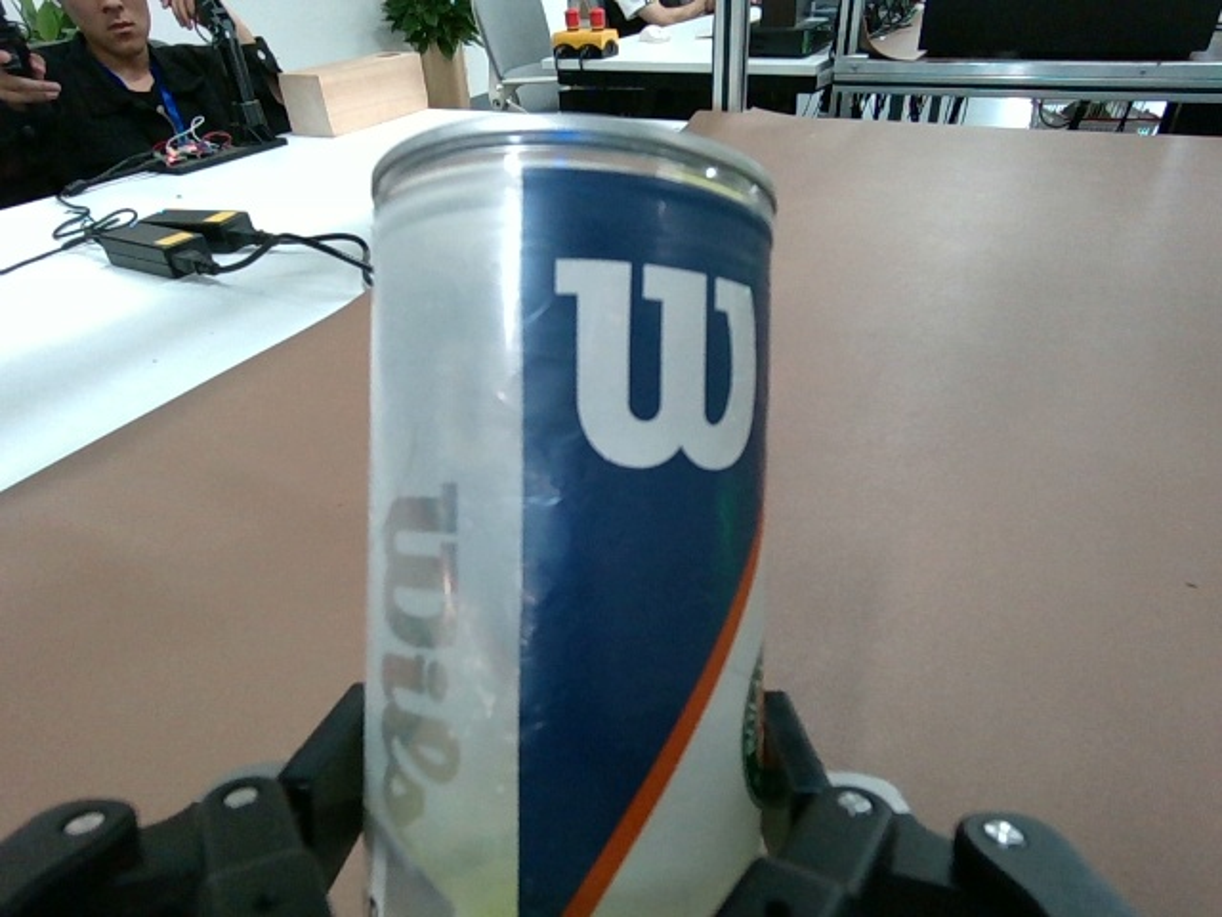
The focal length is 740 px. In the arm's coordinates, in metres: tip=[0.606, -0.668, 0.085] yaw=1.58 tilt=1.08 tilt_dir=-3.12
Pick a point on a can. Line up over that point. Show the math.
Can: pixel (569, 402)
Where the gripper would land: (570, 746)
Gap right in the picture ~ 0.009 m
Gap up in the picture ~ -0.011 m, ignoring height (the point only appears above the landing spot because of the viewpoint)
Picture right, in the arm's axes = (cos(yaw), sin(yaw)) = (cos(1.58), sin(1.58)) = (-0.009, 1.000)
Picture up, in the arm's axes = (-sin(yaw), cos(yaw)) = (-1.000, -0.009)
Move = gap right * picture right + gap up * picture up = 0.009 * (-0.009, 1.000) + (-0.011) * (-1.000, -0.009) = (0.011, 0.009) m
Target = tip + move = (0.606, -0.668) + (0.011, 0.009) = (0.617, -0.659) m
Distance to move = sqrt(0.011**2 + 0.009**2) = 0.014 m
Lined up already (within 0.02 m)? 0.014 < 0.02, so yes
